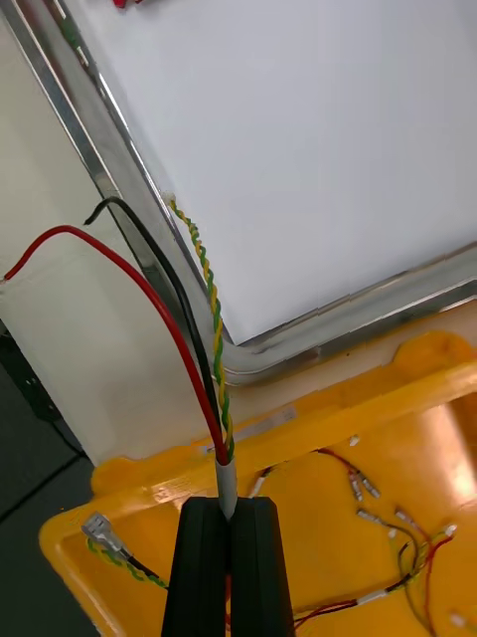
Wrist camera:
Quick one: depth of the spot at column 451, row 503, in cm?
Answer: 28.1cm.
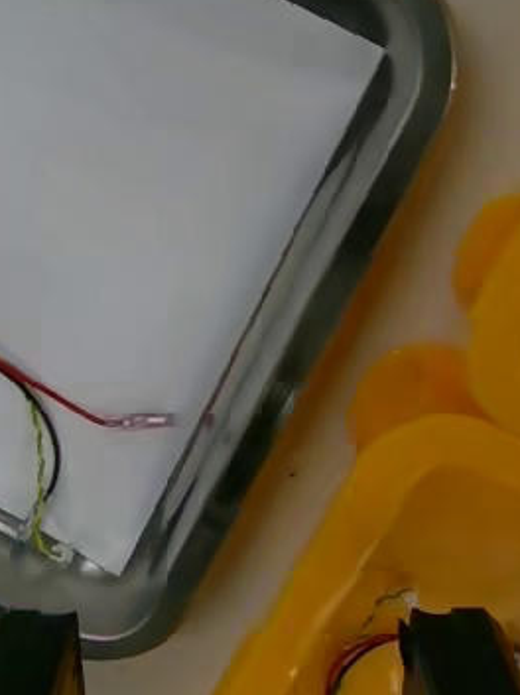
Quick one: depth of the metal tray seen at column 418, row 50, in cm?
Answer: 19.7cm.
